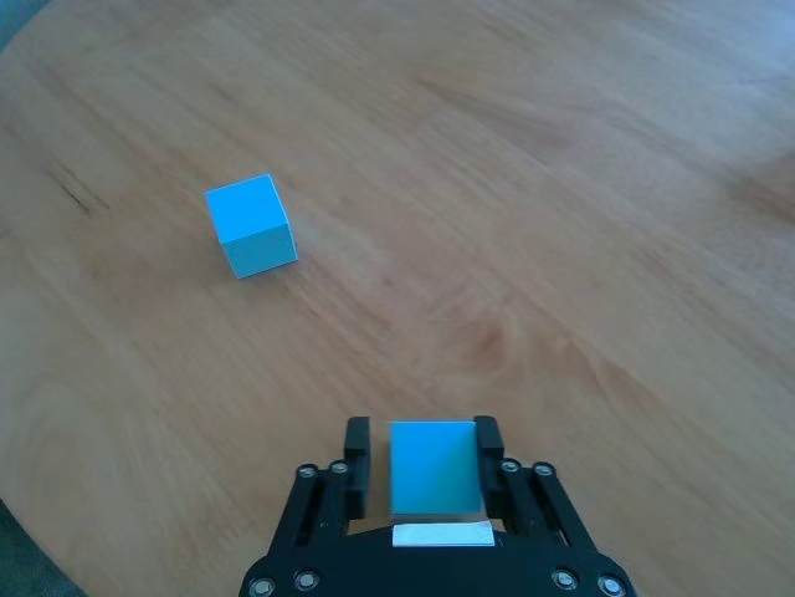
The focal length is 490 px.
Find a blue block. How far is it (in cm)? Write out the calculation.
Location: (246, 212)
Endpoints: (237, 181), (266, 268)
Apparent size = sqrt((266 - 237)**2 + (268 - 181)**2) = 92 px
True size ~ 4.1 cm
Distance from the camera = focal length * true size / apparent size = 490 * 4.1 / 92 = 21.8 cm
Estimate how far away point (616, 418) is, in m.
0.206
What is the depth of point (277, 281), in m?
0.231
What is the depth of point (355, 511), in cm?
14.0
